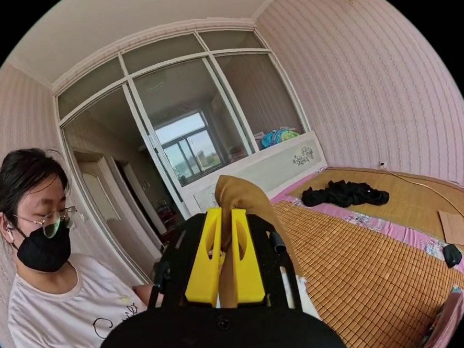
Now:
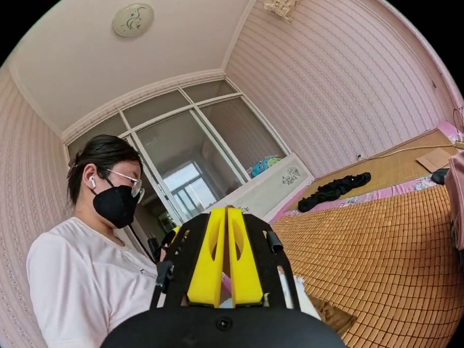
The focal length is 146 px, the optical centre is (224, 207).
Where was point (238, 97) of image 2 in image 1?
[265, 54]
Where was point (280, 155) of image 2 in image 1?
[297, 129]
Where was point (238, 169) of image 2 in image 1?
[247, 136]
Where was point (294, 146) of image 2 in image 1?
[316, 124]
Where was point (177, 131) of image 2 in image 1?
[183, 80]
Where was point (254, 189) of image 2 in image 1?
[260, 162]
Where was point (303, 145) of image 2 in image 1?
[326, 127]
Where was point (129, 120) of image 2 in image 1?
[128, 65]
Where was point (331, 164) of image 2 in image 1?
[350, 158]
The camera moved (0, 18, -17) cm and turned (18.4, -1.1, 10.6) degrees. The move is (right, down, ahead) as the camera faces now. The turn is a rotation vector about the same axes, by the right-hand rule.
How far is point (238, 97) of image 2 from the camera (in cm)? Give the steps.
Same point in image 1: (265, 54)
Lens distortion: too large to triangulate
Depth by eye ≈ 216.0 cm
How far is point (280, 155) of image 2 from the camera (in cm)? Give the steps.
Same point in image 1: (297, 129)
Lens distortion: too large to triangulate
Depth by eye ≈ 224.2 cm
